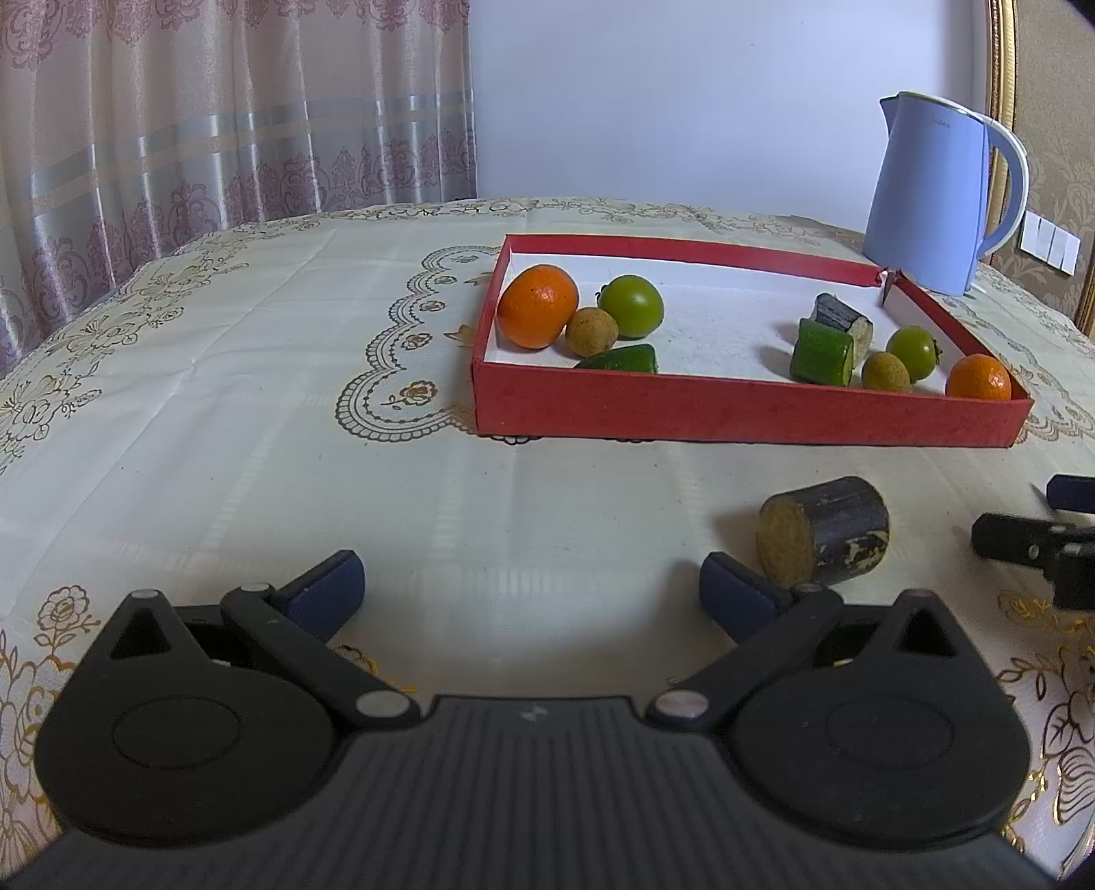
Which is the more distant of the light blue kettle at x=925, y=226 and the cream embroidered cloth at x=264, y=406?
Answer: the light blue kettle
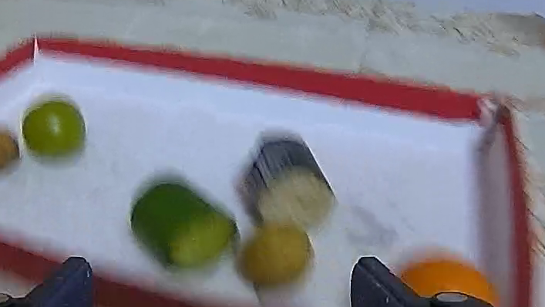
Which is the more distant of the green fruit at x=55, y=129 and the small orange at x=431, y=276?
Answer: the green fruit
